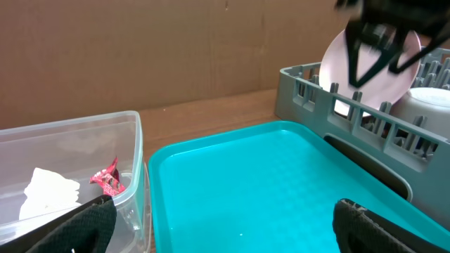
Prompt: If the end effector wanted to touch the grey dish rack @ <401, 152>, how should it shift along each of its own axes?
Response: right by 227 mm / down by 85 mm / forward by 178 mm

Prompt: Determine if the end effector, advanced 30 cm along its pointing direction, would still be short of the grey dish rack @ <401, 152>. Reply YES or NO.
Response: NO

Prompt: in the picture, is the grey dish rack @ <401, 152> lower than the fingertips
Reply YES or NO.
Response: NO

